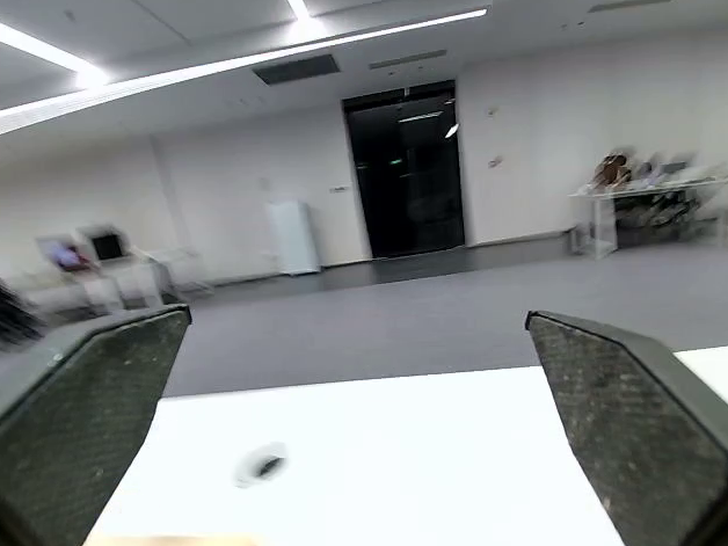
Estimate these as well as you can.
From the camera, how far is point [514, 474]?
25cm

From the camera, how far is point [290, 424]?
35cm

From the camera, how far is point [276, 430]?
35cm

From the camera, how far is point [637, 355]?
6cm

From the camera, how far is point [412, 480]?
26cm

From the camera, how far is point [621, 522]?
6cm

